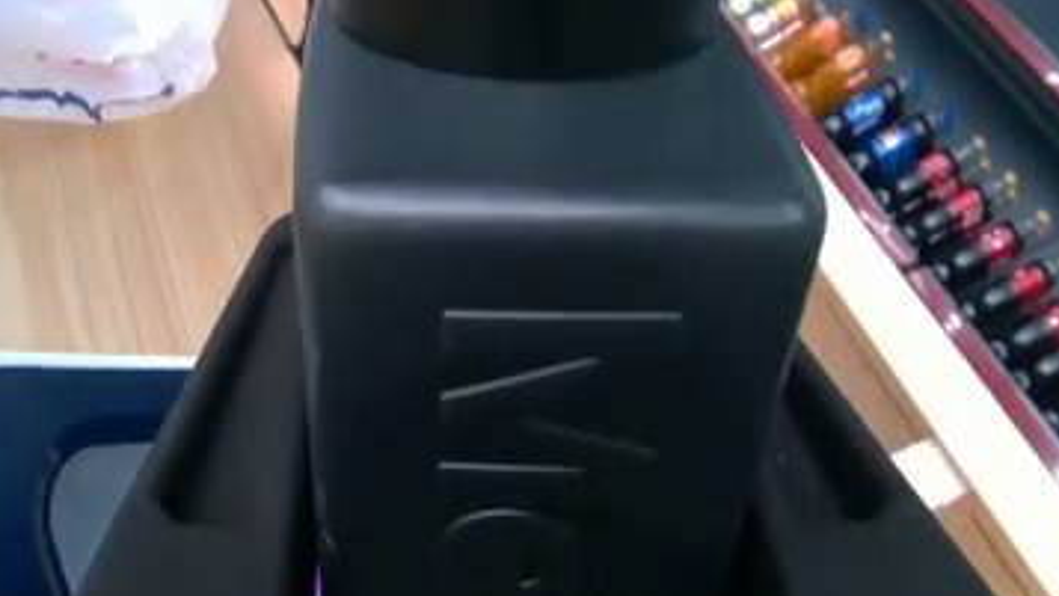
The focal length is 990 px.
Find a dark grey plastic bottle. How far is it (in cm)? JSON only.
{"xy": [562, 200], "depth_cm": 6.3}
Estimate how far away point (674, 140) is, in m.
0.066
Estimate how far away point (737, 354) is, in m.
0.067
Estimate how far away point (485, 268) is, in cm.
6.3
